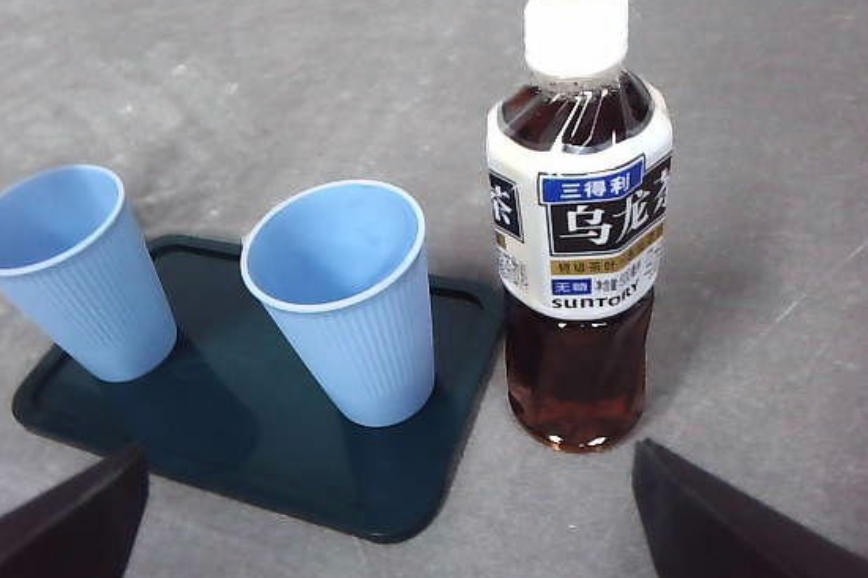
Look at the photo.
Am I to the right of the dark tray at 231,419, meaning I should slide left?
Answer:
yes
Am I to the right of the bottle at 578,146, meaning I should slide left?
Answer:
no
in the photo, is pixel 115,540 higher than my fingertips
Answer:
No.
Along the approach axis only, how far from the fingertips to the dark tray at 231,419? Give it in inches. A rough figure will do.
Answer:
Ignoring sideways offset, the dark tray at 231,419 is ahead of the fingertips along the gripper's pointing direction by 9 in.
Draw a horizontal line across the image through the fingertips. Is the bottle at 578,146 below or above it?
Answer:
In the image, the bottle at 578,146 is above the fingertips.
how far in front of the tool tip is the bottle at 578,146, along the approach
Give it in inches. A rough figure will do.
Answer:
Depth-wise, along the approach, the bottle at 578,146 lies in front of the fingers by 5 in.
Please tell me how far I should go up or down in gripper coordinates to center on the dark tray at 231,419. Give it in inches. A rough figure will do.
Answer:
In the gripper's frame, the vertical correction needed to align with the dark tray at 231,419 is 5 in down.
